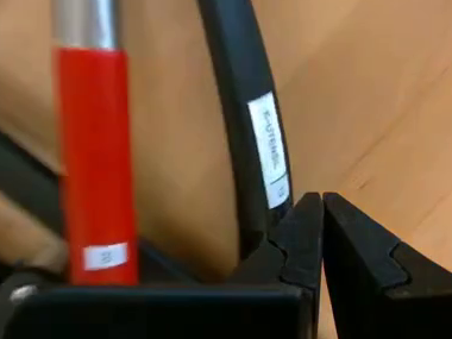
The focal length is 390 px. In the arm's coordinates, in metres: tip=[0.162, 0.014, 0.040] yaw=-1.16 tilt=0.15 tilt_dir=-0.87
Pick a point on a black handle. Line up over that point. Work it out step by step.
Black handle: pixel (245, 115)
Where the gripper would land: (288, 149)
Offset right in the picture ≈ -0.019 m
Offset up in the picture ≈ 0.021 m
Picture right, in the arm's axes = (cos(yaw), sin(yaw)) = (cos(-1.16), sin(-1.16)) = (0.399, -0.917)
Picture up, in the arm's axes = (-sin(yaw), cos(yaw)) = (0.917, 0.399)
Move = offset right × picture right + offset up × picture up = -0.019 × (0.399, -0.917) + 0.021 × (0.917, 0.399) = (0.012, 0.026) m
Target = tip + move = (0.162, 0.014) + (0.012, 0.026) = (0.174, 0.040) m
Distance to move = √(0.012² + 0.026²) = 0.029 m
Already lined up (within 0.02 m)? 0.029 ≥ 0.02, so no
